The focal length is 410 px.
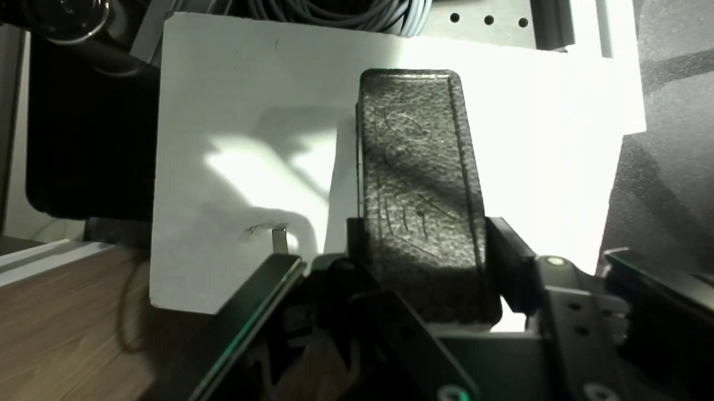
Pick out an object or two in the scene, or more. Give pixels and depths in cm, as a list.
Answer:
- white sheet (223, 72): 27.8 cm
- metal plate (479, 33): 29.9 cm
- duster (418, 179): 16.5 cm

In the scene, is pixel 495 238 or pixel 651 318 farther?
pixel 495 238

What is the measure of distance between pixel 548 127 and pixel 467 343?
21.3 cm

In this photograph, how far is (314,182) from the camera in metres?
0.283

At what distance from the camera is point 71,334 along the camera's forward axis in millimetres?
617

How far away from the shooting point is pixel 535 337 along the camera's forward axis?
0.317 ft

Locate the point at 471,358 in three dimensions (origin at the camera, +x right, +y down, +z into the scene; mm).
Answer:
(25, 34, 89)

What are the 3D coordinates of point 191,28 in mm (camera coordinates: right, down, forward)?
(-111, -116, 276)

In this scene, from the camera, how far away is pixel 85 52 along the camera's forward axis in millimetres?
282

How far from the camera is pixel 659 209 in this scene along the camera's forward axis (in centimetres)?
32.0

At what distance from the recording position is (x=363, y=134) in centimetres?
17.3

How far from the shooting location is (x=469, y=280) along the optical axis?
5.80 inches

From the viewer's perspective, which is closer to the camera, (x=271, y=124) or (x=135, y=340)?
(x=271, y=124)

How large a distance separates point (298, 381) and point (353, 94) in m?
0.459

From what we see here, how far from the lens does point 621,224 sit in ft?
1.056

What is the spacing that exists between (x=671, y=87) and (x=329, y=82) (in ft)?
0.858

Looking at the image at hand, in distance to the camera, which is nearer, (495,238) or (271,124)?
(495,238)
